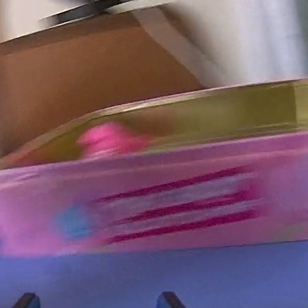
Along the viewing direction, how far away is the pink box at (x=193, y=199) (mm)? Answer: About 236 millimetres
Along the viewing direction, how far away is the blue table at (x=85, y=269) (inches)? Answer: About 9.6 inches
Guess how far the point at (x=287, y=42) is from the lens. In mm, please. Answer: About 628 millimetres
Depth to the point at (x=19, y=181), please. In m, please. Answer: About 0.257 metres
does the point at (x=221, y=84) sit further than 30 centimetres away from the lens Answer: Yes
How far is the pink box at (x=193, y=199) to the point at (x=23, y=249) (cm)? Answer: About 12.9 centimetres
